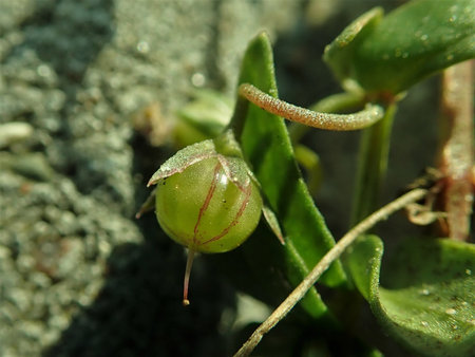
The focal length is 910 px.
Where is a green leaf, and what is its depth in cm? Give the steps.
Location: (280, 190)
Opposite edges: (248, 47), (309, 313)
Apparent span = sqrt((309 - 248)^2 + (313 - 47)^2) = 273 px
True span ≈ 1.1 cm
Depth = focal length * true span / apparent span = 910 * 1.1 / 273 = 3.7 cm
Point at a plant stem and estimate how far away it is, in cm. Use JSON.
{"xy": [309, 114], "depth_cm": 3.6}
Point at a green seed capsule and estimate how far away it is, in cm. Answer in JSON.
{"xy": [208, 200], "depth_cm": 3.5}
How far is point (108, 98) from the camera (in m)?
0.046
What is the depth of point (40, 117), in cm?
4.5
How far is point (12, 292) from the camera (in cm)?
4.3
